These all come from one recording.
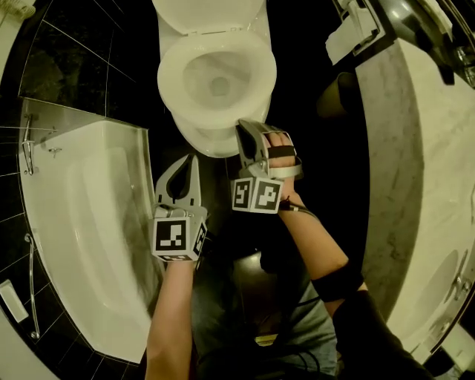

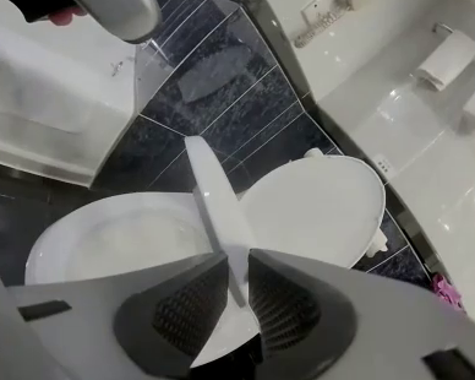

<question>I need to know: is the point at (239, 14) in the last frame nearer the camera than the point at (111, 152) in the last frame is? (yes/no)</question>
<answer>Yes.</answer>
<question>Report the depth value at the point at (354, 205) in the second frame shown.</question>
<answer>Roughly 18.7 inches.</answer>
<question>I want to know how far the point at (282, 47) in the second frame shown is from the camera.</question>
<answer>Roughly 17.5 inches.</answer>
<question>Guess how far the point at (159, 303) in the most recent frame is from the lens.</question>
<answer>Roughly 2.4 inches.</answer>
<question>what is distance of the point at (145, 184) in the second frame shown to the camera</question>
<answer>Roughly 30.8 inches.</answer>
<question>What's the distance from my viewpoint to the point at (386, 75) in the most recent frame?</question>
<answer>Roughly 22.3 inches.</answer>
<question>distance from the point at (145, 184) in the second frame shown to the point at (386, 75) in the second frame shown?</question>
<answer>Roughly 46.6 inches.</answer>
